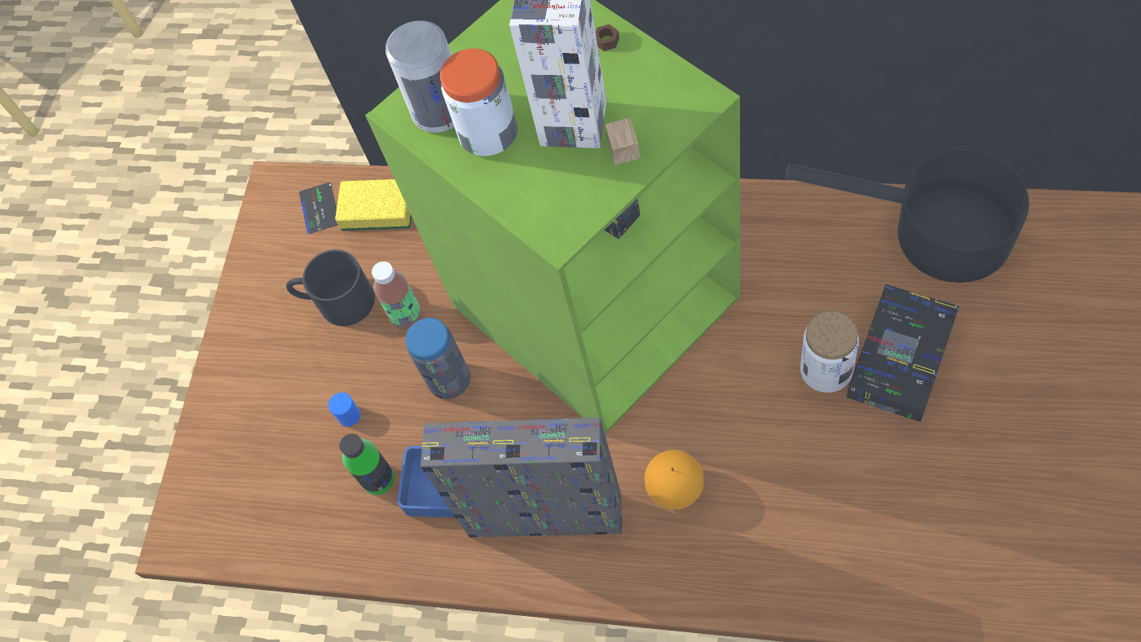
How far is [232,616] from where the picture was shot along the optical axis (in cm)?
243.5

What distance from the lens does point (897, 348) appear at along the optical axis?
65.10 inches

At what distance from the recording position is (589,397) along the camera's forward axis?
1.582 metres

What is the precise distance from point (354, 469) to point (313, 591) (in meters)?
0.187

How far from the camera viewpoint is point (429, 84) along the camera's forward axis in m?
1.288

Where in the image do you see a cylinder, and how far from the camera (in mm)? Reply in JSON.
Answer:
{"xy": [344, 409], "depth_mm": 1710}

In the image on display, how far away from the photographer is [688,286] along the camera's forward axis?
1.595 metres

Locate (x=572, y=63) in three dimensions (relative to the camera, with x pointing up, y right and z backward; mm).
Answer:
(259, 2, -1202)

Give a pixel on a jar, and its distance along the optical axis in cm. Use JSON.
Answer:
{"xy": [829, 351], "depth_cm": 157.4}

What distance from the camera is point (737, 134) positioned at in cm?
139.7

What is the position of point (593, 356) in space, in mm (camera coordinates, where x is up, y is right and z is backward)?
(-46, 30, -1566)

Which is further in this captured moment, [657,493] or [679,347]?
[679,347]

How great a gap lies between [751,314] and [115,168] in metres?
1.922

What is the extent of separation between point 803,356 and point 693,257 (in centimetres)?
20.4

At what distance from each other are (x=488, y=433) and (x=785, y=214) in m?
0.659

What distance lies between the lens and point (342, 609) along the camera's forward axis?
2.412 meters

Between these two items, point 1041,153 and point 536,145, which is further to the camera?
point 1041,153

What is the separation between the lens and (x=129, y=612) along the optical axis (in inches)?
97.11

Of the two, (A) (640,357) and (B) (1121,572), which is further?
(A) (640,357)
